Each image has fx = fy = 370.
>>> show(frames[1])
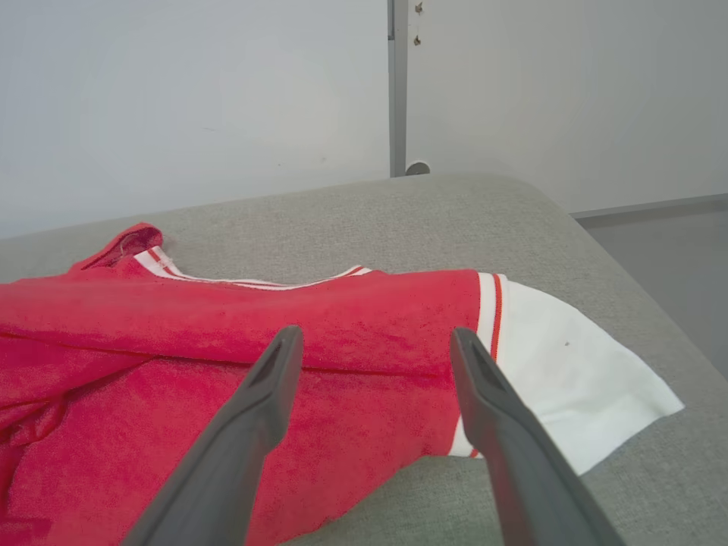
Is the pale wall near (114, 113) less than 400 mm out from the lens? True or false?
False
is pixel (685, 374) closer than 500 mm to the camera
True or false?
True
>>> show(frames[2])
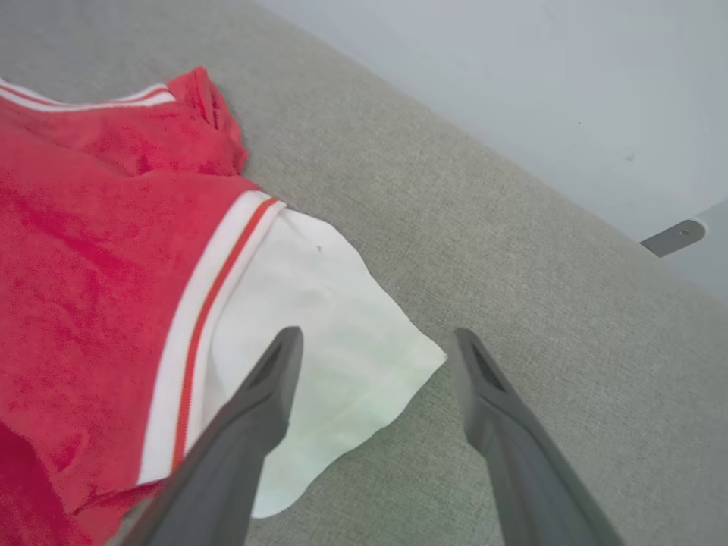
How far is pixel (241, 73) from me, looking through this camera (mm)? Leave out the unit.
273
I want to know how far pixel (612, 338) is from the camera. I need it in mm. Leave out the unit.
224
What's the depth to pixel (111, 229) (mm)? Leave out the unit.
176
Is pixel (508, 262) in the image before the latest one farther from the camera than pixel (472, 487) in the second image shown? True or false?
True
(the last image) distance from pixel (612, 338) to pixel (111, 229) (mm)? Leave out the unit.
282
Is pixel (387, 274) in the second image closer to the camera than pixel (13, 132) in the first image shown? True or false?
True
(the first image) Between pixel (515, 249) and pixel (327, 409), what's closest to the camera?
pixel (327, 409)
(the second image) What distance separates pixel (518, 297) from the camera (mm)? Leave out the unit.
225
